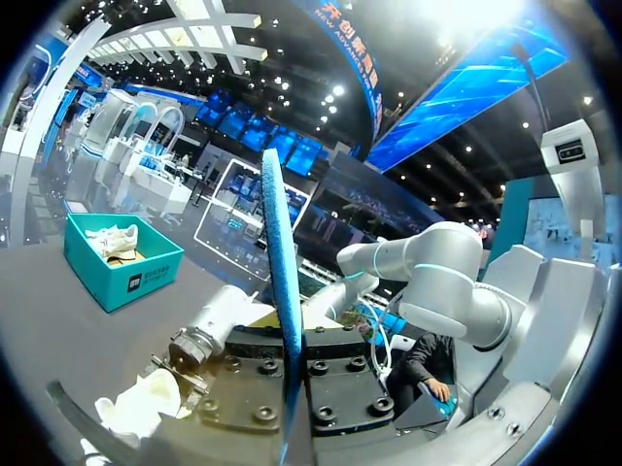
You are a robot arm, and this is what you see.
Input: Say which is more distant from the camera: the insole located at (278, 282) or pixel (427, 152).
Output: pixel (427, 152)
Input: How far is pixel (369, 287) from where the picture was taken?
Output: roughly 2.0 ft
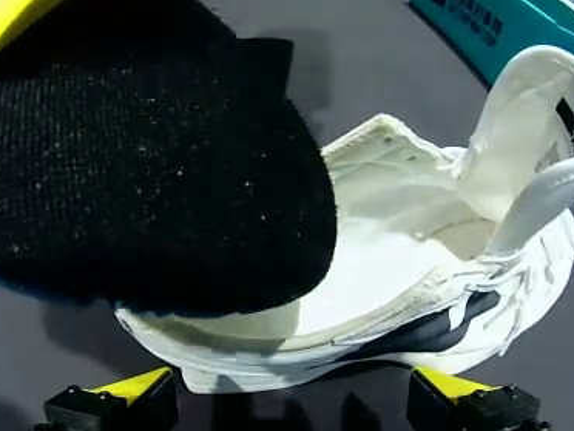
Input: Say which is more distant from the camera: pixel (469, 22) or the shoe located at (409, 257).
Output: pixel (469, 22)
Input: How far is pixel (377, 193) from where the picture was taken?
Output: roughly 0.5 ft
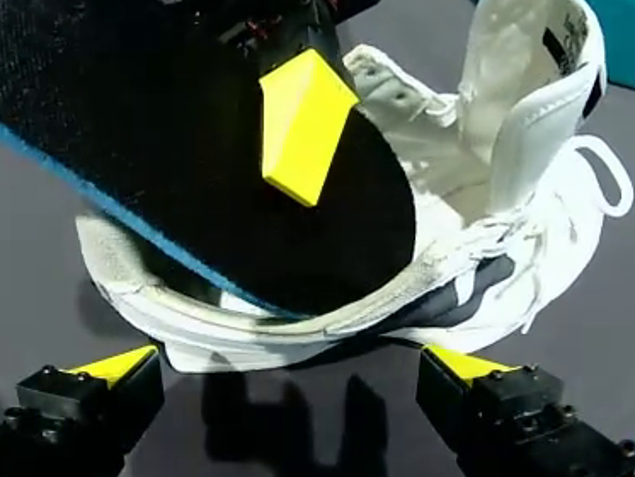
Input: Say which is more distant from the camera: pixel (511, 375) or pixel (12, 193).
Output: pixel (12, 193)
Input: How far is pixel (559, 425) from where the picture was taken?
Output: roughly 0.2 ft
